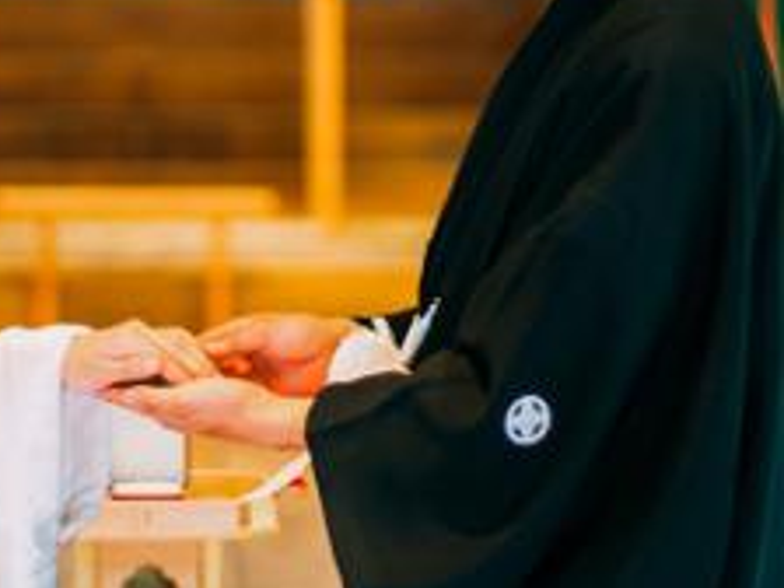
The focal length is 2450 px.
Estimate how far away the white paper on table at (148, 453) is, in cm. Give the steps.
Edges: (123, 409), (123, 498)
True span ≈ 12.6 cm
Apparent span = 498 - 409 = 89 px
Depth = focal length × true span / apparent span = 2450 × 12.6 / 89 = 346.9 cm
